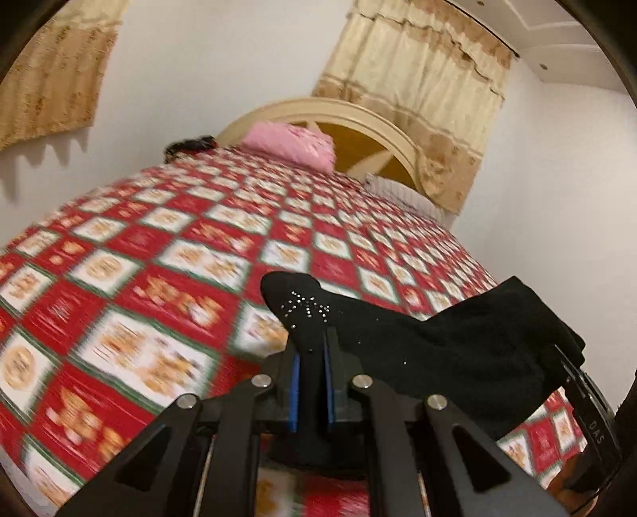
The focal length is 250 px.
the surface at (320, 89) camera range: 140.8 centimetres
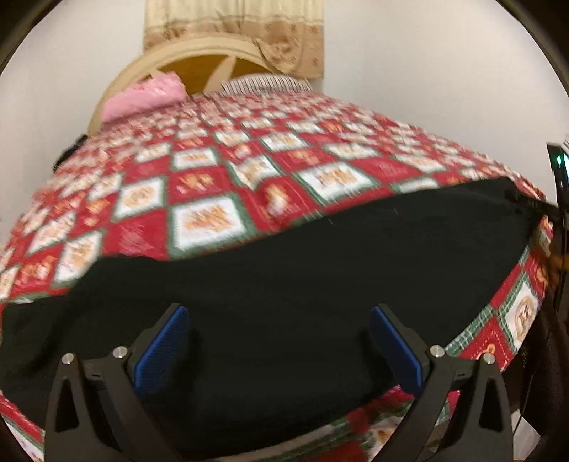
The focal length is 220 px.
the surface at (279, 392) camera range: 10.1 centimetres
